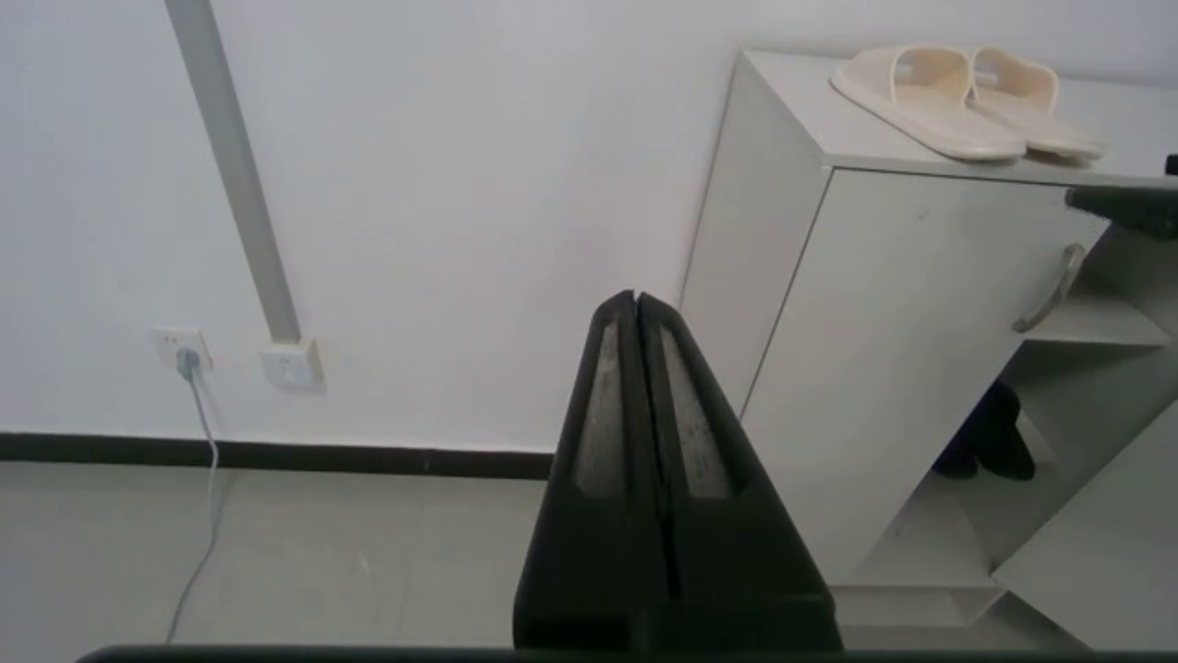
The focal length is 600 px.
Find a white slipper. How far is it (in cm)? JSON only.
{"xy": [910, 81], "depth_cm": 53.6}
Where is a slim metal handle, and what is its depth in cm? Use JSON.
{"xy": [1074, 255], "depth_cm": 50.8}
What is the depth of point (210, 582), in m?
0.914
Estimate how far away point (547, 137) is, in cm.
72.6
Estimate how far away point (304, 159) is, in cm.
72.5
